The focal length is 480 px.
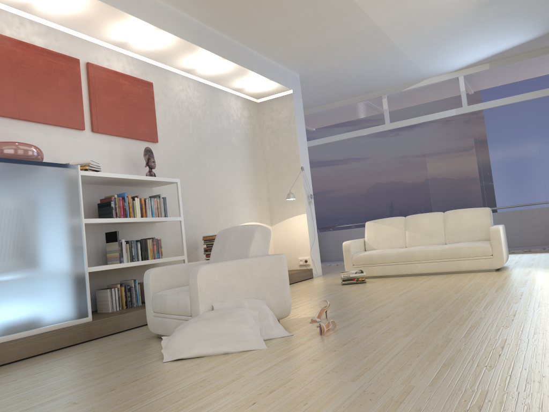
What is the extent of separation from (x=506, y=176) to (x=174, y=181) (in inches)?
250

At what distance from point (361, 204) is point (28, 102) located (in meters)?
11.5

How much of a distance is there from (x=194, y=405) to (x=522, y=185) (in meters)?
8.30

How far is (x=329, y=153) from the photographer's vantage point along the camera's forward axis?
14867 millimetres

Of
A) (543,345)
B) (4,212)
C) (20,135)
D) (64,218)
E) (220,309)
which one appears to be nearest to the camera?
(543,345)

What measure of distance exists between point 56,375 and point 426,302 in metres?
3.00

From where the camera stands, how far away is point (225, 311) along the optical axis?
3.31 m

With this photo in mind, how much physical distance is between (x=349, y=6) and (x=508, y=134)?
14.8 ft

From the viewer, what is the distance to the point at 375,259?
6817 millimetres

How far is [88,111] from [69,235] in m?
1.79

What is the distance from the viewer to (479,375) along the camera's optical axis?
6.95 feet

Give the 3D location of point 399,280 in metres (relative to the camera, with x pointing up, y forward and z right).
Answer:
(-0.98, 6.26, 1.65)

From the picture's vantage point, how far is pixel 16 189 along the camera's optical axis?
12.3 ft

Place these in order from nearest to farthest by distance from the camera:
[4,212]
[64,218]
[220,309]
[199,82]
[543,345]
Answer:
[543,345]
[220,309]
[4,212]
[64,218]
[199,82]

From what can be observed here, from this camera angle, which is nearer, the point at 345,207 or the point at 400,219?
the point at 400,219

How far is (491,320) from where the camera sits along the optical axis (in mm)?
3222

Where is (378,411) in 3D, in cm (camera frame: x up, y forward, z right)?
(-79, 183, 40)

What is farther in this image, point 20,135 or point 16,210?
point 20,135

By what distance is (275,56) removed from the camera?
24.6 feet

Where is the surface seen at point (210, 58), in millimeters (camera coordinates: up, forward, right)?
(2001, 6442, -868)

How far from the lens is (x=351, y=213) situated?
48.6 ft

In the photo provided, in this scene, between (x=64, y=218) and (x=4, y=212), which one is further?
(x=64, y=218)

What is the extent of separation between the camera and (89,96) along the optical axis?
17.4ft
